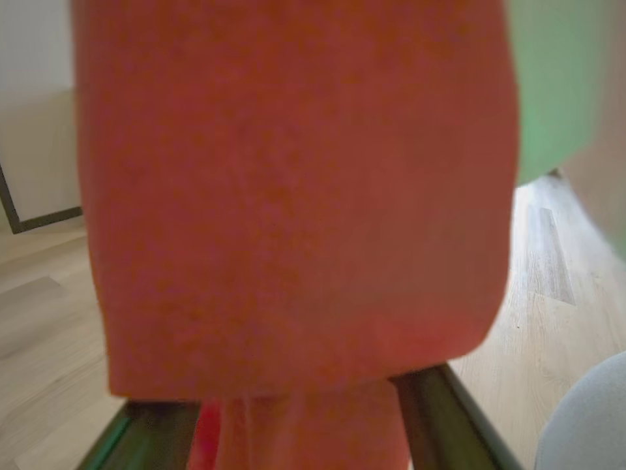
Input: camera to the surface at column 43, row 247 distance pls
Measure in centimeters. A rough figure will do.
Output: The depth is 106 centimeters.
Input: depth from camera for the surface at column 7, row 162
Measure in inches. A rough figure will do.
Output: Roughly 41 inches.
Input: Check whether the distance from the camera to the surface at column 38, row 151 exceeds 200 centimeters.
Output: nope
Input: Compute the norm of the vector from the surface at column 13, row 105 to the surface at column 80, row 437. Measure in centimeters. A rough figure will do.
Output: My estimate is 111 centimeters.
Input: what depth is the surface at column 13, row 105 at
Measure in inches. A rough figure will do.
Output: About 40 inches.
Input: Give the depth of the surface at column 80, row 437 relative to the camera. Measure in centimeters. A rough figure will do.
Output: I'd say 54 centimeters.
